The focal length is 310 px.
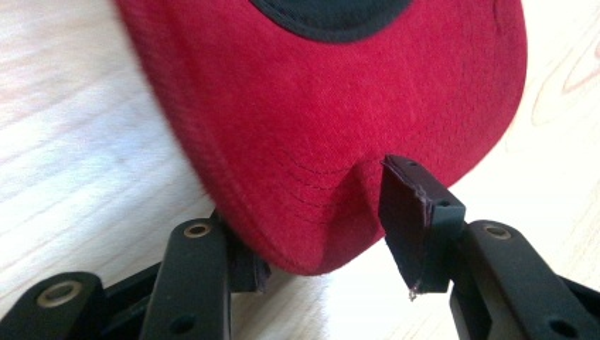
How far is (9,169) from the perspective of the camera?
97mm

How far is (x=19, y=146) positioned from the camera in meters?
0.10

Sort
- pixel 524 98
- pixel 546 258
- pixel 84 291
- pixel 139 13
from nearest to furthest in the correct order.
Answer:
pixel 84 291, pixel 139 13, pixel 546 258, pixel 524 98

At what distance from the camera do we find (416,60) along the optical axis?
141 millimetres

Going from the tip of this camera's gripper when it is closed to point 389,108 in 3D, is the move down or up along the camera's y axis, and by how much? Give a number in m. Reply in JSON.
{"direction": "up", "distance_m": 0.027}

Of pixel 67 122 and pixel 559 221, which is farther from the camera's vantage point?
pixel 559 221

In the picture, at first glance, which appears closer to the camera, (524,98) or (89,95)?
(89,95)

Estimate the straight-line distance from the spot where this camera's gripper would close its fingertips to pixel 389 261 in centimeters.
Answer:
4.2

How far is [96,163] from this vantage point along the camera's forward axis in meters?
0.10

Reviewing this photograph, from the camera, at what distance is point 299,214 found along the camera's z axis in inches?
3.83

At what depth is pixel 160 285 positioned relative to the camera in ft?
0.18

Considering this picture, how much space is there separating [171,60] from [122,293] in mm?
66

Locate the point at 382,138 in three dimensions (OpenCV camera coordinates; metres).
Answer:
(0.032, -0.013, 0.119)

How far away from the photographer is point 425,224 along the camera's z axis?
0.07 metres

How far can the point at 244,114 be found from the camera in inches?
3.85

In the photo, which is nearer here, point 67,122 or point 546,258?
point 67,122

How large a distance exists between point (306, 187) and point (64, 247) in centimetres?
7.8

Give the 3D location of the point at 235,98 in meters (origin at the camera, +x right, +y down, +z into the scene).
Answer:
(-0.021, -0.023, 0.098)

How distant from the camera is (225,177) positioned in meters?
0.09

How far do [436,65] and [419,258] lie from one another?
107 mm

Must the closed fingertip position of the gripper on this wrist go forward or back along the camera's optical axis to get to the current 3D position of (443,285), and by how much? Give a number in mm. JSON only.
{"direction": "back", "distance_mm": 36}

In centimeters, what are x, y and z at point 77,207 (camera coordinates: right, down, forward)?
(-7.2, 1.2, 9.9)

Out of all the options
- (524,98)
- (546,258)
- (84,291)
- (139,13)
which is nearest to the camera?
(84,291)

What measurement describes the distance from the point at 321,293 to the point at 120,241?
0.07 metres

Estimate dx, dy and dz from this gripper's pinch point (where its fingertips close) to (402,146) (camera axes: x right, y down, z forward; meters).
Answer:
(0.031, -0.011, 0.012)

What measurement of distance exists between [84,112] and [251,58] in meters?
0.06
